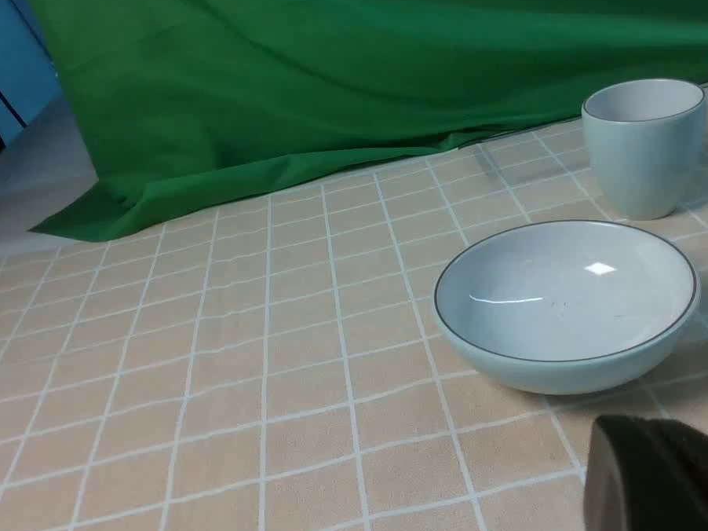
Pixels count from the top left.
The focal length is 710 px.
Determine whether the wide pale bowl at [563, 302] is narrower than 6 centimetres. No.
Work out how far the plain pale blue cup at [644, 146] is from the camera's viewpoint. Give it in centimetres. Answer in a sentence. The image puts the plain pale blue cup at [644, 146] at a depth of 42.6 centimetres.
Give me the depth of the wide pale bowl at [563, 302]. Give it in centimetres. Answer in a sentence. As far as I can tell, the wide pale bowl at [563, 302] is 40.1 centimetres from the camera.
